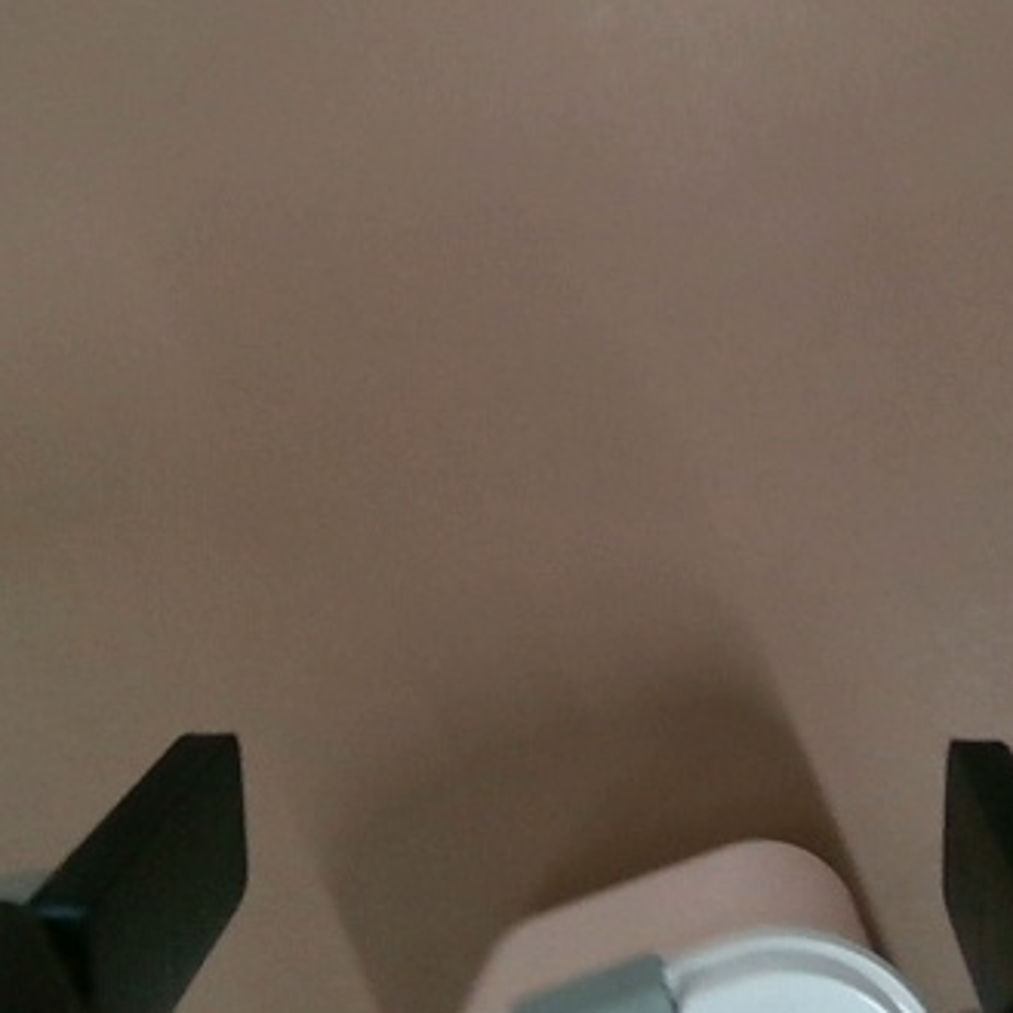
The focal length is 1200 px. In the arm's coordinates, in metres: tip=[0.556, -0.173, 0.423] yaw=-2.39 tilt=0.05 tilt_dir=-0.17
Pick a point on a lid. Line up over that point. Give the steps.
Lid: pixel (771, 1002)
Going straight down, the gripper lands at: (675, 434)
Offset right in the image ≈ 0.036 m
Offset up in the image ≈ -0.196 m
Image right, in the arm's axes = (cos(yaw), sin(yaw)) = (cos(-2.39), sin(-2.39)) = (-0.731, -0.683)
Image up, in the arm's axes = (-sin(yaw), cos(yaw)) = (0.683, -0.731)
Move = offset right × image right + offset up × image up = 0.036 × (-0.731, -0.683) + (-0.196) × (0.683, -0.731) = (-0.160, 0.119) m
New position = tip + move = (0.556, -0.173) + (-0.160, 0.119) = (0.396, -0.054) m
Length of the move = √((-0.160)² + 0.119²) = 0.199 m
Lined up to begin with (within 0.02 m)? 0.199 ≥ 0.02, so no
